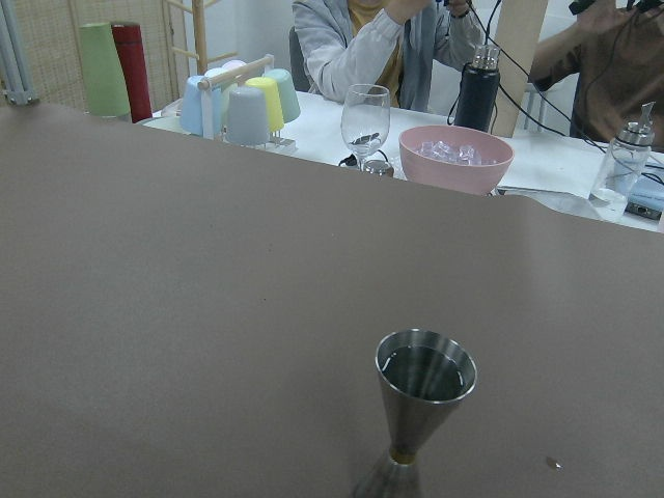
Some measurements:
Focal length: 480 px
How far is the surface at (12,406) from the surface at (160,372) (cm)? 9.6
How far is the surface at (621,108) from the surface at (276,383) (cm)? 143.0
How far is the surface at (352,40) from the surface at (410,186) (cm)? 75.4
What's the depth of the surface at (160,372) in this frame (cm)? 35.8
